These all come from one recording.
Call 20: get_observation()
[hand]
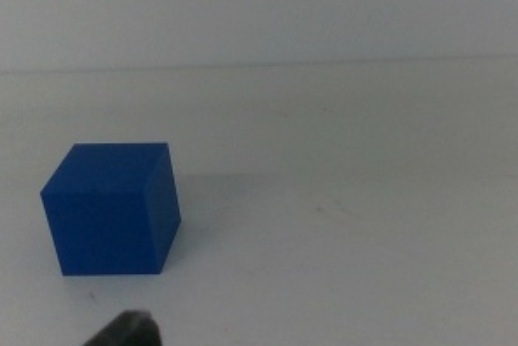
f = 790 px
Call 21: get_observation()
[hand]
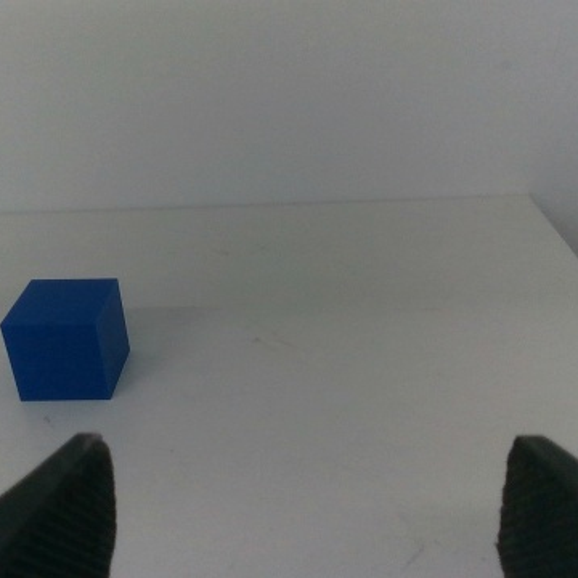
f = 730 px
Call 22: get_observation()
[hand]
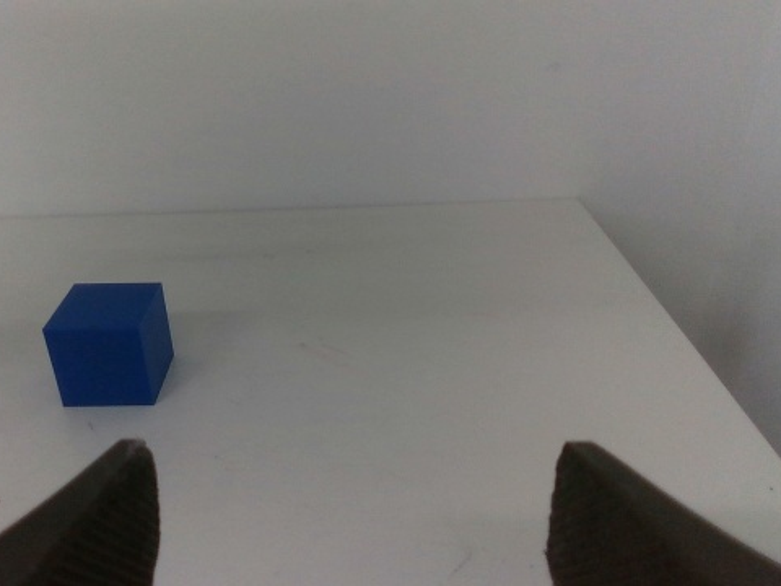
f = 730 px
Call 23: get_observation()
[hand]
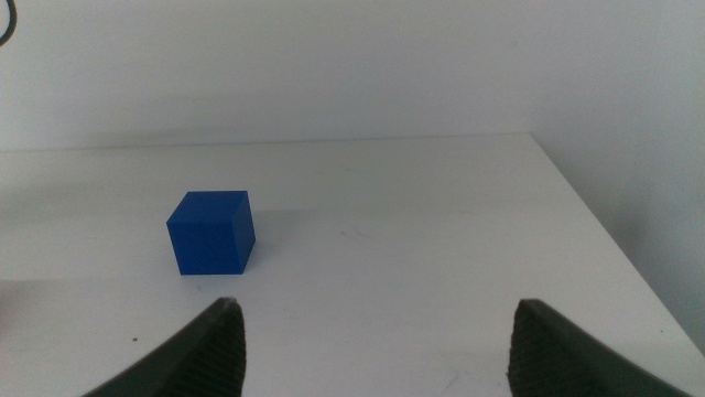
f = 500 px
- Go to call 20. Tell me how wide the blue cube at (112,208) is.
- about 71 mm
